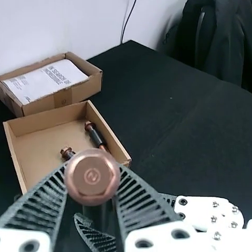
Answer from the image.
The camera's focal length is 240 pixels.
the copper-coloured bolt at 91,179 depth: 0.092 m
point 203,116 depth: 0.562 m
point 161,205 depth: 0.092 m
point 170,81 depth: 0.639 m
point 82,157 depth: 0.095 m
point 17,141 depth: 0.455 m
